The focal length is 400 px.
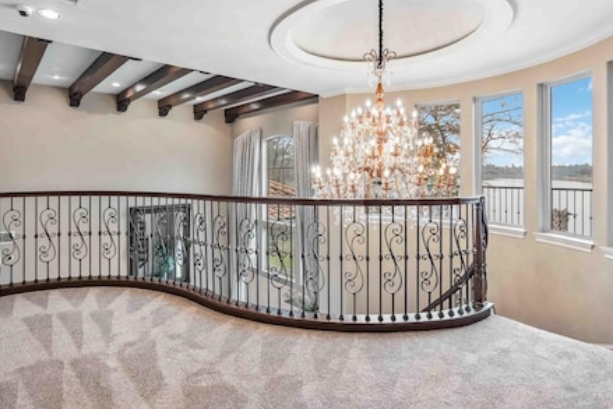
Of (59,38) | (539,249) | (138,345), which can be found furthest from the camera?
(539,249)

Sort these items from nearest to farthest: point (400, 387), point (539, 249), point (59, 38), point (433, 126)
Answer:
point (400, 387) < point (59, 38) < point (539, 249) < point (433, 126)

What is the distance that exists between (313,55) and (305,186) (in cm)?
255

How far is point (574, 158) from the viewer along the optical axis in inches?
174

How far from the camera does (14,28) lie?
3.27m

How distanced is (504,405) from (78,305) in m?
3.36

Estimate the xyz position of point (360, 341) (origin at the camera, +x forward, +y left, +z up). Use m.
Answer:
(2.94, -0.38, -0.97)

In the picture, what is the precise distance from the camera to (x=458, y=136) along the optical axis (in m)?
5.51

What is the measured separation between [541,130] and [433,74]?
4.58 feet

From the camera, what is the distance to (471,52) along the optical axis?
13.8 ft

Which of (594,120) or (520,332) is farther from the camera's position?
(594,120)

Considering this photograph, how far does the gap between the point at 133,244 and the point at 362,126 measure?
4.89 metres

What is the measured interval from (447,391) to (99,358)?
82.6 inches

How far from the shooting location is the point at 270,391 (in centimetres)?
221

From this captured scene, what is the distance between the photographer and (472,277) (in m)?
3.58

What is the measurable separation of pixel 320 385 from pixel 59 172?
5903mm

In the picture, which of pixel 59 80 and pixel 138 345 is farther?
pixel 59 80

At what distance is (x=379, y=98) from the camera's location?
12.4 feet

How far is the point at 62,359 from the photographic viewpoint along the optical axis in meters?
2.50

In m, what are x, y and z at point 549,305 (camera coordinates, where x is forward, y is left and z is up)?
(4.54, -2.63, -1.08)

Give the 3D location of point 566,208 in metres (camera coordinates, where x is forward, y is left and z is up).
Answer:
(4.64, -2.90, -0.03)

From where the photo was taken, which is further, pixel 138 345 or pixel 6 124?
pixel 6 124

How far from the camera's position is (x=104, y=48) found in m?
3.82
